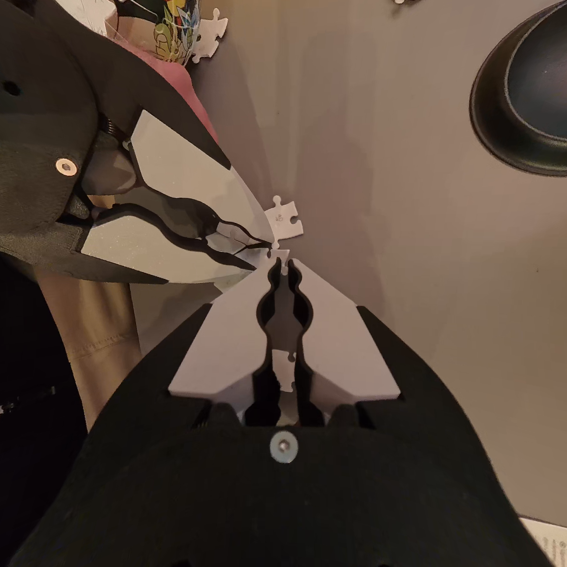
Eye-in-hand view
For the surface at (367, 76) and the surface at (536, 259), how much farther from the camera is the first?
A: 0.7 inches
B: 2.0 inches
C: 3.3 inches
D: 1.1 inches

D: 1.1 inches

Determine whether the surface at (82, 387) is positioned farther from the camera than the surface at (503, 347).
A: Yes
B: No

A: Yes

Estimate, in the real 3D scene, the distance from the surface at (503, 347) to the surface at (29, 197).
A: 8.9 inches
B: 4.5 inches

A: 8.9 inches

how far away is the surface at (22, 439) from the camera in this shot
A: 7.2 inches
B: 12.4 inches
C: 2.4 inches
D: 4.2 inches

A: 7.2 inches

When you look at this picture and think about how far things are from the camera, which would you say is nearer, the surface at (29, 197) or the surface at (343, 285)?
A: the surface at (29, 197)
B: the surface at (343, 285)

A: the surface at (29, 197)

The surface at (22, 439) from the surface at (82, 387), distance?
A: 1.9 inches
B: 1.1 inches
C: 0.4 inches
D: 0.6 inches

A: 1.9 inches

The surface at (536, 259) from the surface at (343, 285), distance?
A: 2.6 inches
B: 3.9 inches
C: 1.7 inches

B: 3.9 inches

